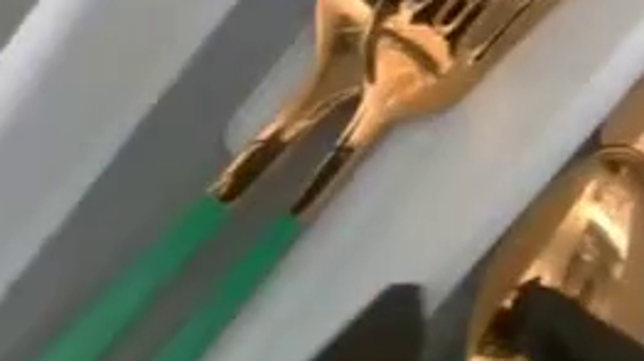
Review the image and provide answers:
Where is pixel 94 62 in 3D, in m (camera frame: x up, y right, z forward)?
(0.018, -0.035, 0.128)

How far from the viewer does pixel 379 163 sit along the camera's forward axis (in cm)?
13.8

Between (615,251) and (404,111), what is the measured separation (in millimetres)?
45

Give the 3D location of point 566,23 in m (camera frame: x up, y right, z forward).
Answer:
(0.024, 0.037, 0.118)

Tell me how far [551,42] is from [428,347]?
58mm

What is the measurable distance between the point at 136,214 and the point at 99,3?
0.130ft

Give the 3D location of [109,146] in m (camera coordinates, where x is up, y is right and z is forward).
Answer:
(0.006, -0.036, 0.139)

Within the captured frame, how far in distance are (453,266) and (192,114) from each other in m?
0.054

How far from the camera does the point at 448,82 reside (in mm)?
132

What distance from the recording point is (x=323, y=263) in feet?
0.461

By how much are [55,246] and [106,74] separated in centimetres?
3.3

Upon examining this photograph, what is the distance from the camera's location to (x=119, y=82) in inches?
5.29

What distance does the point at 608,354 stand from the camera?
8.0cm

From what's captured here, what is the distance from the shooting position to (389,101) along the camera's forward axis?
0.439 feet

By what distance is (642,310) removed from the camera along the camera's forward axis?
138mm

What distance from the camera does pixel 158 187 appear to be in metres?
0.140

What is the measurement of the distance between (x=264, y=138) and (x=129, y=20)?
0.029 m

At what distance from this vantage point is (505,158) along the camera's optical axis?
0.111 meters
